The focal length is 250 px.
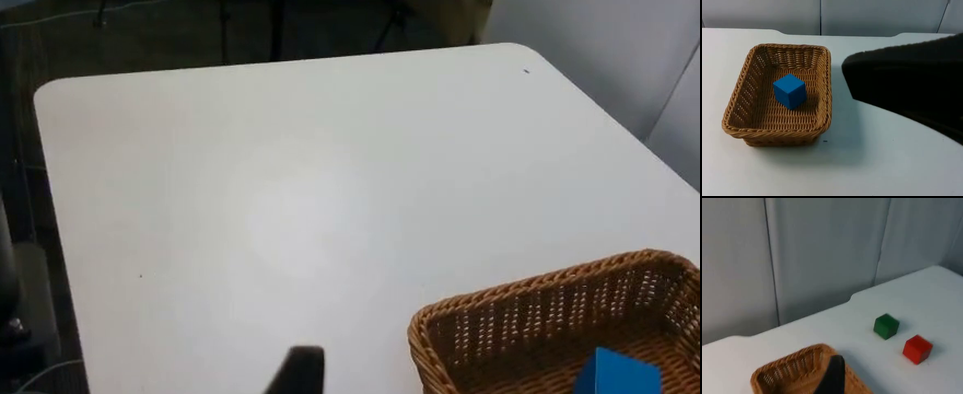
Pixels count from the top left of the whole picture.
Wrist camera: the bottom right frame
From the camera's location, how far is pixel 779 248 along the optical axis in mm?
687

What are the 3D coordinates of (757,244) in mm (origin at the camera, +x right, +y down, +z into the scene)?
(-196, -145, 649)

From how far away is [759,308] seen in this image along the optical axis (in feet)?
2.482

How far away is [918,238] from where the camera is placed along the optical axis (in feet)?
3.321

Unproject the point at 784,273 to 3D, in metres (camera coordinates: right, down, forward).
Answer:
(-0.146, -0.080, 0.739)

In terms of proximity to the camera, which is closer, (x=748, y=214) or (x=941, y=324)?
(x=748, y=214)

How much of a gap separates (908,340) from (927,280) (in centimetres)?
45.8

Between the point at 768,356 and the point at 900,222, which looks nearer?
the point at 768,356

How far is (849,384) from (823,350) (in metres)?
0.110

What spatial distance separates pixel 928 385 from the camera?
0.615 m

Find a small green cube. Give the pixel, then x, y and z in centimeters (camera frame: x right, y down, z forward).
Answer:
[885, 326], at (14.9, 7.4, 71.5)

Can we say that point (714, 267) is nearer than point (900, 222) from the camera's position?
Yes

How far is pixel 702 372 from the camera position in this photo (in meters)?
0.615

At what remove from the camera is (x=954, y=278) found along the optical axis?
1073 mm

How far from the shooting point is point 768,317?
79.4cm

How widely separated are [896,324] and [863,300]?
20.8 cm

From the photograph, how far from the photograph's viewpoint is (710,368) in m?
0.627

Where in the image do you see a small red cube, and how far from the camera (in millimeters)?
[917, 348], 646 millimeters

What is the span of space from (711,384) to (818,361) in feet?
0.834
